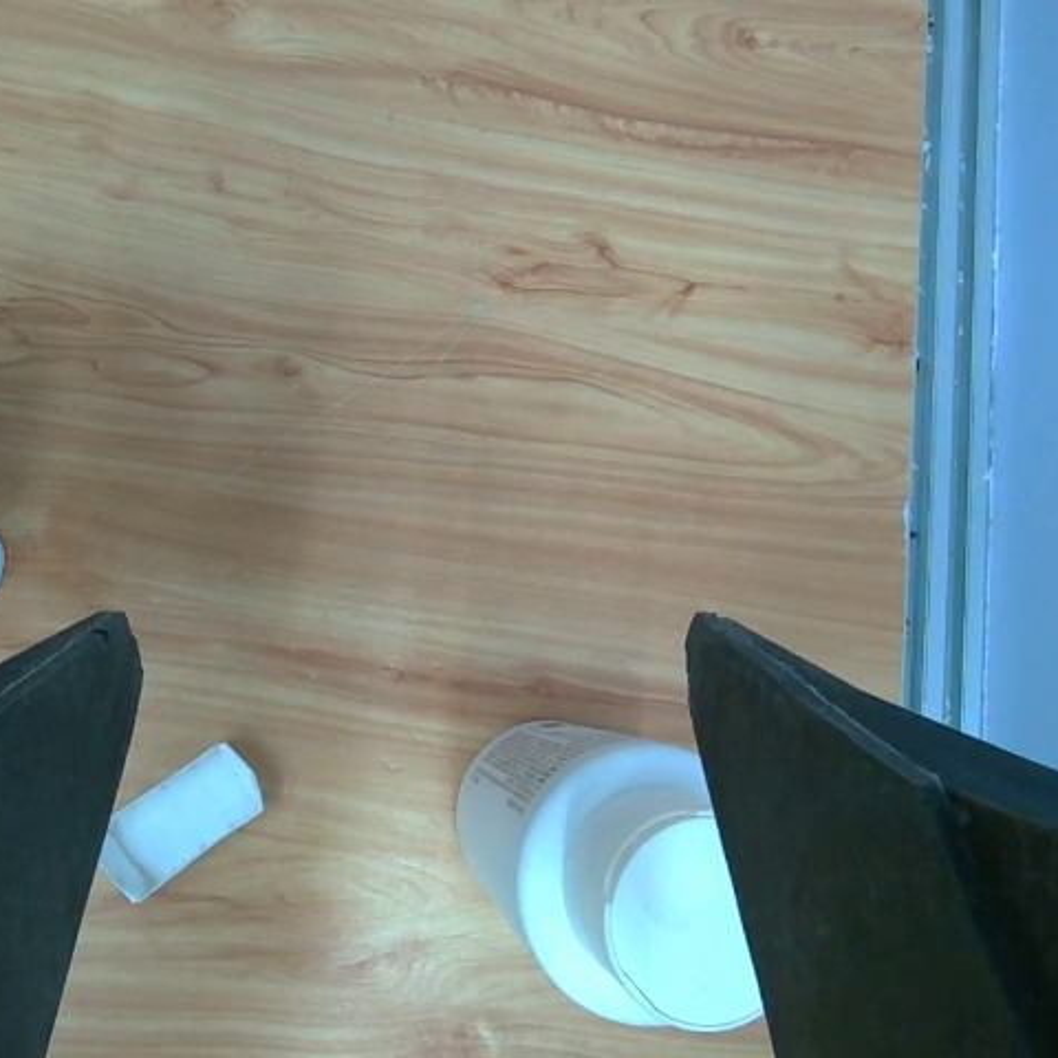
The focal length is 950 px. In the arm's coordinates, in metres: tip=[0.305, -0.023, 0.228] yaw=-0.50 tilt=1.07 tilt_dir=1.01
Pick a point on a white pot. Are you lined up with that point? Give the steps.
White pot: pixel (627, 891)
Where the gripper would land, going straight down: (339, 676)
Gap right in the picture ≈ 0.058 m
Gap up in the picture ≈ -0.050 m
Picture right, in the arm's axes = (cos(yaw), sin(yaw)) = (cos(-0.50), sin(-0.50)) = (0.878, -0.479)
Picture up, in the arm's axes = (-sin(yaw), cos(yaw)) = (0.479, 0.878)
Move = gap right × picture right + gap up × picture up = 0.058 × (0.878, -0.479) + (-0.050) × (0.479, 0.878) = (0.027, -0.072) m
New position = tip + move = (0.305, -0.023) + (0.027, -0.072) = (0.332, -0.095) m
Length of the move = √(0.027² + (-0.072)²) = 0.077 m
Lined up (within 0.02 m)? 0.077 ≥ 0.02, so no
